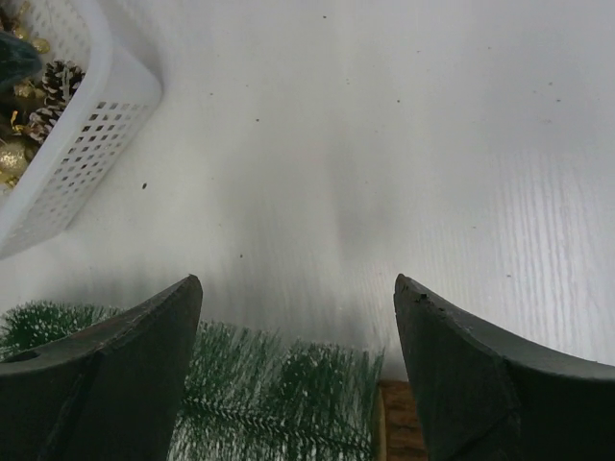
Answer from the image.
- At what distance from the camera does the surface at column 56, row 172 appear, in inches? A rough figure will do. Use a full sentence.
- The surface at column 56, row 172 lies at roughly 10 in from the camera.
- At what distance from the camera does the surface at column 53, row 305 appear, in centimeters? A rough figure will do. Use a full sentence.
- The range from the camera to the surface at column 53, row 305 is 33 cm.
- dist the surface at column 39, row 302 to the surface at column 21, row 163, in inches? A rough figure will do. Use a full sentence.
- As the crow flies, the surface at column 39, row 302 to the surface at column 21, row 163 is 6 in.
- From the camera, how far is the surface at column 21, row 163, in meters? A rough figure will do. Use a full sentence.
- Measured from the camera, the surface at column 21, row 163 is 0.34 m away.
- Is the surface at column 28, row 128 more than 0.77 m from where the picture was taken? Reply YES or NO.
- NO
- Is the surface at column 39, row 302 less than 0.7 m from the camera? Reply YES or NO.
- YES
